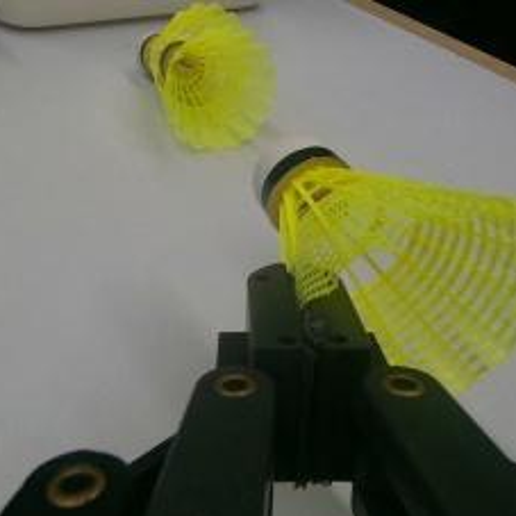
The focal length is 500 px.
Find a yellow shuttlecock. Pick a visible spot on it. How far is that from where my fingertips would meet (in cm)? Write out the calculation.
Where the fingertips would meet: at (287, 310), depth ≈ 11.2 cm
Yellow shuttlecock: at (207, 64), depth ≈ 29.1 cm
Ahead = object depth - fingertip depth = 29.1 - 11.2 = 17.9 cm
Right of the fingertips ≈ -3.3 cm
Down from the fingertips ≈ -13.2 cm
Straight-line distance = √(ahead² + right² + down²) = √(17.9² + (-3.3)² + (-13.2)²) = 22.5 cm
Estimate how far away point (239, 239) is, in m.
0.228
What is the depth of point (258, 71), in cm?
27.9
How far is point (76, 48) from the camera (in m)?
0.344
